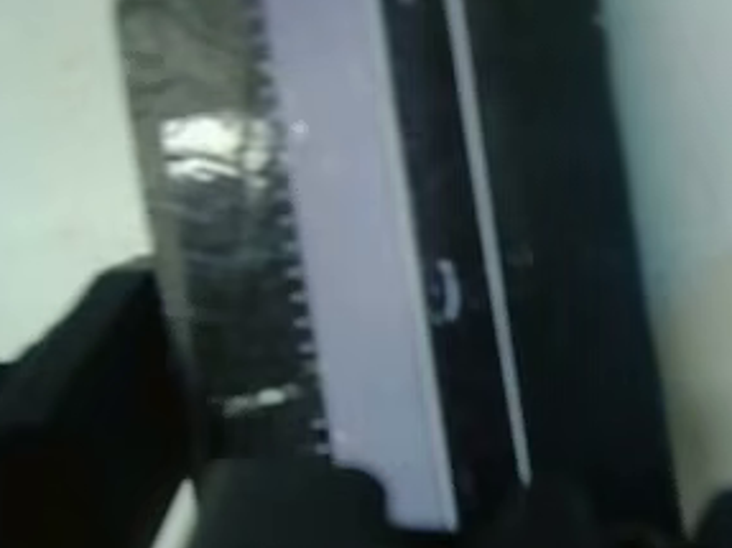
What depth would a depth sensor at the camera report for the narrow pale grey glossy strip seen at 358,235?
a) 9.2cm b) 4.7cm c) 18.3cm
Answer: a
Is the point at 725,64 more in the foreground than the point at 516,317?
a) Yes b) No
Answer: b
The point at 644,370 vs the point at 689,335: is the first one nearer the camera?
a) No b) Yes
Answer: b
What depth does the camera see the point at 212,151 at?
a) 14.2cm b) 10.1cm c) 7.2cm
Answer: b
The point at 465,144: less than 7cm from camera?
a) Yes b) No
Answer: b
